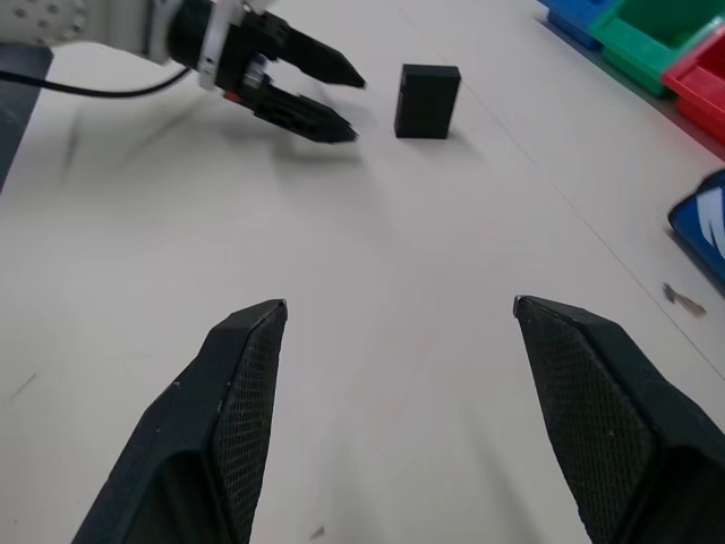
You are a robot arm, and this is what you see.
Measured side to side, is the small black box near (x=428, y=87) larger than 79 millimetres? (Y/N)
N
